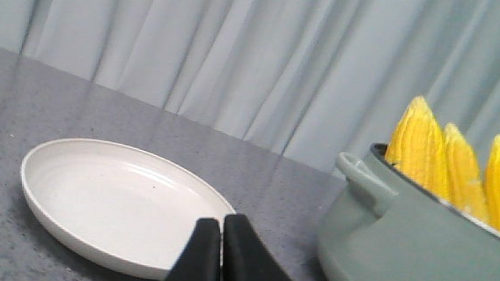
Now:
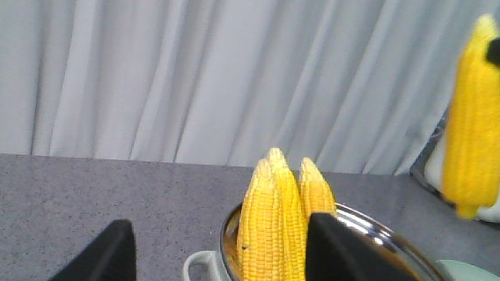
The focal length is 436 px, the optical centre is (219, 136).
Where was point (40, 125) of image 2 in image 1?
[176, 84]
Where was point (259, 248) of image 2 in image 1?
[411, 165]
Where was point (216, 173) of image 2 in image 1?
[321, 173]
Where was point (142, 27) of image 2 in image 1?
[288, 14]
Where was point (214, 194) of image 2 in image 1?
[321, 184]
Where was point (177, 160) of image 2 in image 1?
[285, 152]
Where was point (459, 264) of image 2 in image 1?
out of view
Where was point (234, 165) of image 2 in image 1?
[337, 174]
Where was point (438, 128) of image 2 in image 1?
out of view
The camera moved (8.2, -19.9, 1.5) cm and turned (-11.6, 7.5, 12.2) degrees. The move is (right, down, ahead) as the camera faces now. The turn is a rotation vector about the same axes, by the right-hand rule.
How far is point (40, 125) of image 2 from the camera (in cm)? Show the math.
Match in image 1: (176, 84)
Lens distortion: small
Corrected for the turn = (176, 84) rotated by (11.6, -7.5, -12.2) degrees = (94, 7)
Parallax in y = 7 − 125 = -118 px
Pixels from centre = 7 − 136 = -129 px
Depth = (focal length × move down − pixels from centre × move ahead) ÷ parallax = (436 × (-19.9) − (-129) × 1.5) ÷ (-118) = (-8676.4 − (-193.5)) ÷ (-118) = -8482.9 ÷ (-118) = 71.9 cm
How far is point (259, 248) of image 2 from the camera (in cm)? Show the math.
Match in image 1: (411, 165)
Lens distortion: small
Corrected for the turn = (411, 165) rotated by (11.6, -7.5, -12.2) degrees = (341, 43)
Parallax in y = 43 − 248 = -205 px
Pixels from centre = 43 − 136 = -93 px
Depth = (focal length × move down − pixels from centre × move ahead) ÷ parallax = (436 × (-19.9) − (-93) × 1.5) ÷ (-205) = (-8676.4 − (-139.5)) ÷ (-205) = -8536.9 ÷ (-205) = 41.6 cm
